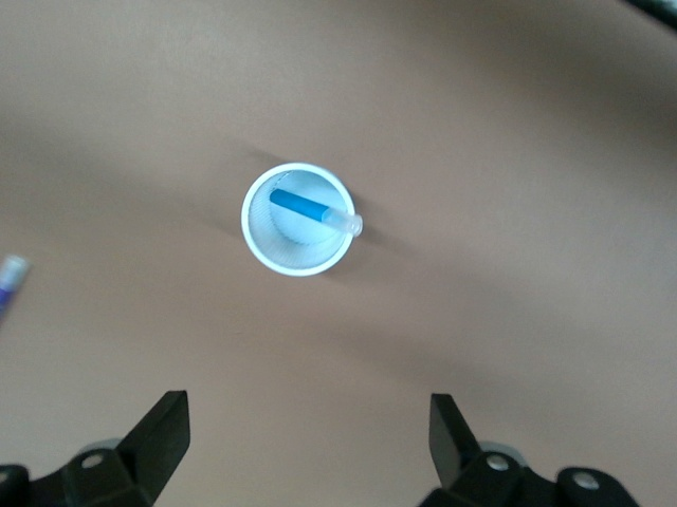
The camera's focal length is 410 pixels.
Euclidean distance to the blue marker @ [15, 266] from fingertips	43.1 centimetres
